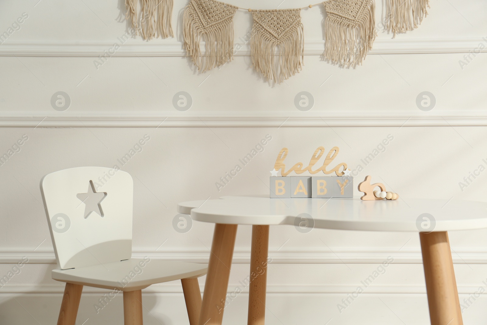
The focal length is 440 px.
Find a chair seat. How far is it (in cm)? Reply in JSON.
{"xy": [130, 274], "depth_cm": 102.0}
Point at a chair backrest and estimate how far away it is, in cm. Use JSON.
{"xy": [89, 215], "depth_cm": 112.5}
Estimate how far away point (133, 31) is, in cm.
151.3
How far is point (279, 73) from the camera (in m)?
1.50
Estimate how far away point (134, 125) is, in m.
1.50
